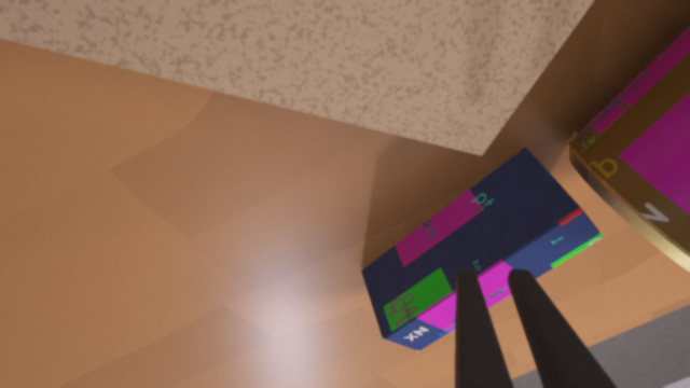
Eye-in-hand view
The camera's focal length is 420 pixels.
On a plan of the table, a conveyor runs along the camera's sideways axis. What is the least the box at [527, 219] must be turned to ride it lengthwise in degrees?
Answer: 43
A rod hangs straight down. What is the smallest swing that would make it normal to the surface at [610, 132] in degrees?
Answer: 71
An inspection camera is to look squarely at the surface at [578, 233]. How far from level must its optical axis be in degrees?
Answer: 90
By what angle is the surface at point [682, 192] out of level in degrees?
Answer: 62
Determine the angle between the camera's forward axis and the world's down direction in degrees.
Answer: 45
